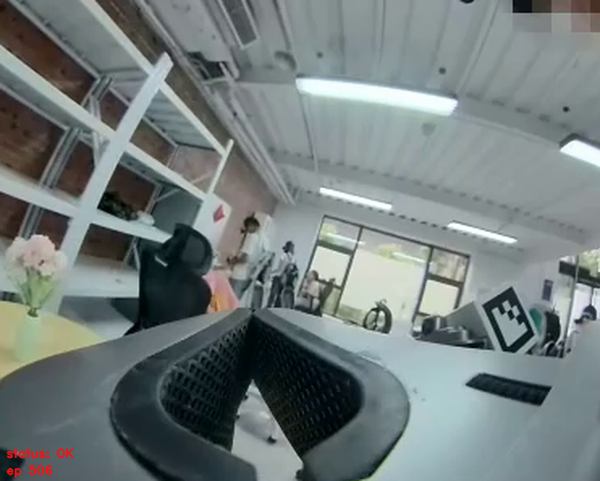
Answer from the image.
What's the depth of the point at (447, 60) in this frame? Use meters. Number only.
1.44
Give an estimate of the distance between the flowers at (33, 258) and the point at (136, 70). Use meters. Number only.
1.21
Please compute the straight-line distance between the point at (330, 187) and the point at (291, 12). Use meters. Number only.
3.39
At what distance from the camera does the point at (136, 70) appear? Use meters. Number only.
0.93
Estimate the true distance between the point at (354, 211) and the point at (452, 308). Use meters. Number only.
3.00
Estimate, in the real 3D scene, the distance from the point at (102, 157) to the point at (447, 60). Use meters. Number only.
2.34
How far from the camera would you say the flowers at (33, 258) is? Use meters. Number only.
0.33
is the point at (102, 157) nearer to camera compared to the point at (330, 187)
yes
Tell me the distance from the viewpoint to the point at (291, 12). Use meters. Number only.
1.34
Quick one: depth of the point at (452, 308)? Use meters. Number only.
5.14
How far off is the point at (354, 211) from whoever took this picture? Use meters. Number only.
5.65
